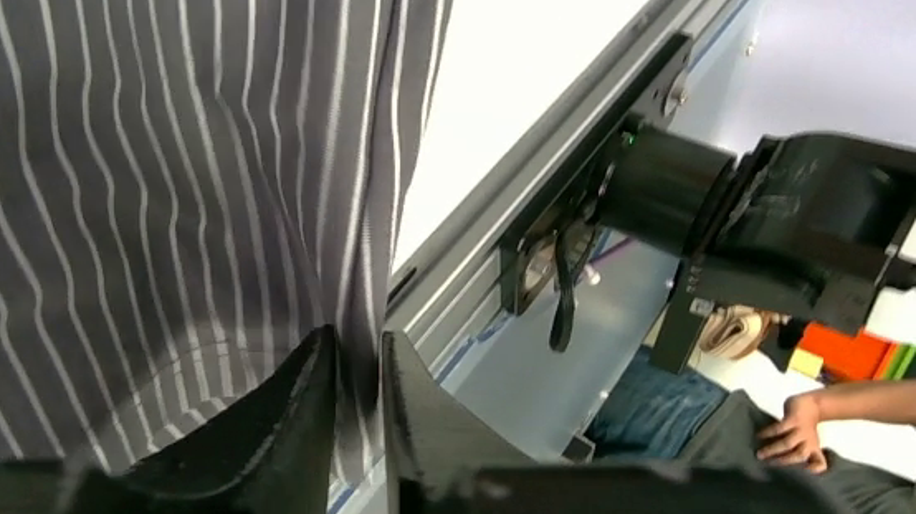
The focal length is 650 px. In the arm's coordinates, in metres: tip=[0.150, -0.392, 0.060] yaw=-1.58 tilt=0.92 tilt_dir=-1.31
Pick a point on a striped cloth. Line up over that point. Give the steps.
Striped cloth: pixel (156, 159)
Where the gripper would land: (358, 338)
Offset right in the picture: about -0.015 m
Offset up in the picture: about 0.038 m
Picture right, in the arm's axes = (cos(yaw), sin(yaw)) = (cos(-1.58), sin(-1.58)) = (-0.009, -1.000)
Picture up, in the arm's axes = (-sin(yaw), cos(yaw)) = (1.000, -0.009)
Move = offset right * picture right + offset up * picture up = -0.015 * (-0.009, -1.000) + 0.038 * (1.000, -0.009) = (0.038, 0.015) m
Goal = tip + move = (0.150, -0.392) + (0.038, 0.015) = (0.188, -0.377) m
Distance to move = sqrt(0.038^2 + 0.015^2) = 0.041 m
Lined up before the move (within 0.02 m)? 0.041 >= 0.02, so no
